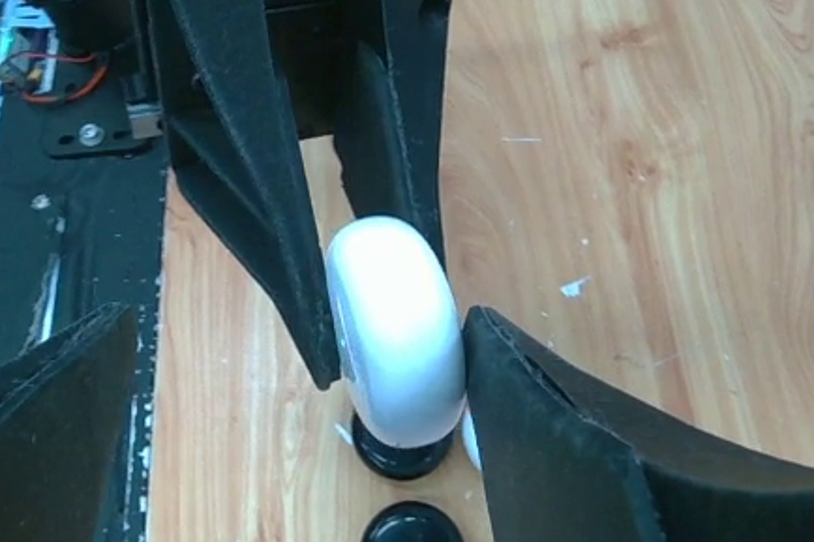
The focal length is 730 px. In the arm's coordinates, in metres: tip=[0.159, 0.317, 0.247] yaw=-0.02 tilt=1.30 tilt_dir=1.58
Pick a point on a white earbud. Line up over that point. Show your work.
White earbud: at (398, 329)
Spot straight below the gripper: (308, 350)
Gap right in the picture ≈ 0.021 m
Gap up in the picture ≈ -0.003 m
Picture right, in the arm's axes = (cos(yaw), sin(yaw)) = (cos(-0.02), sin(-0.02)) = (1.000, -0.020)
Picture up, in the arm's axes = (-sin(yaw), cos(yaw)) = (0.020, 1.000)
Move = gap right × picture right + gap up × picture up = 0.021 × (1.000, -0.020) + (-0.003) × (0.020, 1.000) = (0.021, -0.003) m
New position = tip + move = (0.159, 0.317) + (0.021, -0.003) = (0.180, 0.314) m
Length of the move = √(0.021² + (-0.003)²) = 0.021 m
Already lined up (within 0.02 m)? 0.021 ≥ 0.02, so no
